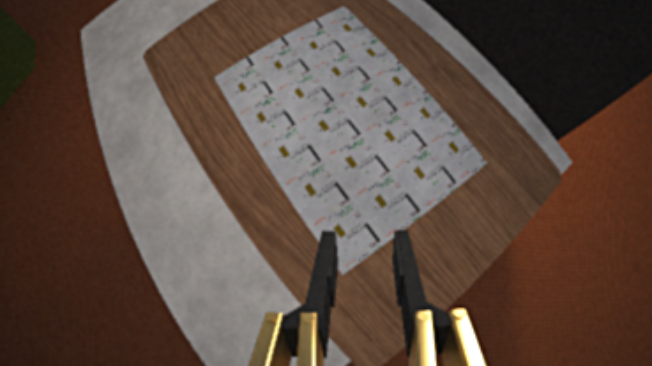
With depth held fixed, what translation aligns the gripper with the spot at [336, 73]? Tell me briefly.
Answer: About 33mm to the left and 60mm up.
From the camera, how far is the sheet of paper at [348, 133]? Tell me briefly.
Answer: Depth: 355mm.
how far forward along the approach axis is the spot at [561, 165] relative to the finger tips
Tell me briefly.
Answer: 190mm.
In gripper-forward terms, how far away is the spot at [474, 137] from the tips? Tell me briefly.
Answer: 207mm forward.
